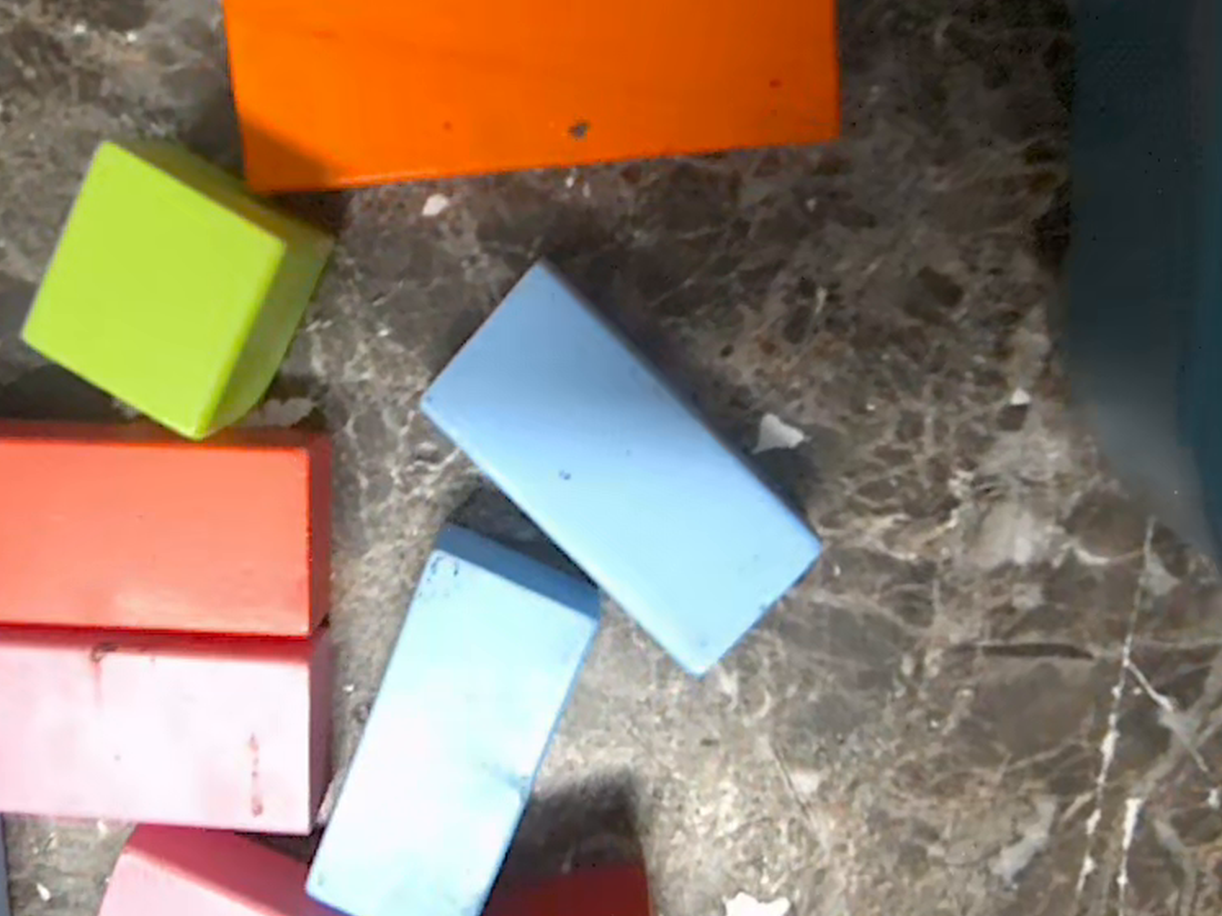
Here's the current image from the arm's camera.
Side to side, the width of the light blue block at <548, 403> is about 2.8 cm.
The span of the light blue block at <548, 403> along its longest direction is 5.9 cm.
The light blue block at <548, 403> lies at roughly 16.8 cm from the camera.
